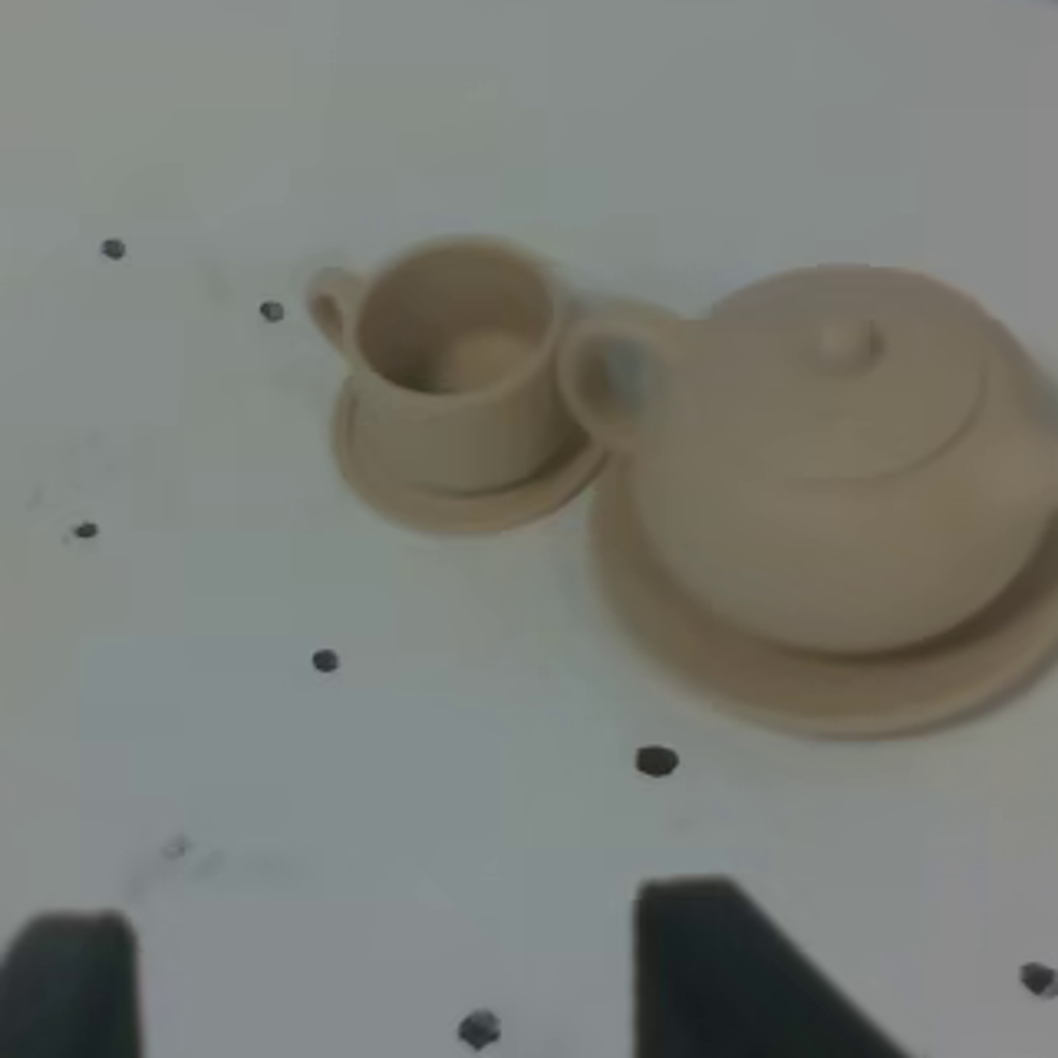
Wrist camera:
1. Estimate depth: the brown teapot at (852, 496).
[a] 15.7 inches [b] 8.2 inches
[a]
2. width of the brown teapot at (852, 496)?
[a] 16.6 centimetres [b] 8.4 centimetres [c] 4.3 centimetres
[b]
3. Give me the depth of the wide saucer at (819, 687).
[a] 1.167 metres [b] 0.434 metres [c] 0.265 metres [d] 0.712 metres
[b]
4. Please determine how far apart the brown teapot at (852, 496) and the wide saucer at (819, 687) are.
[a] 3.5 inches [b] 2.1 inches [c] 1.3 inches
[b]
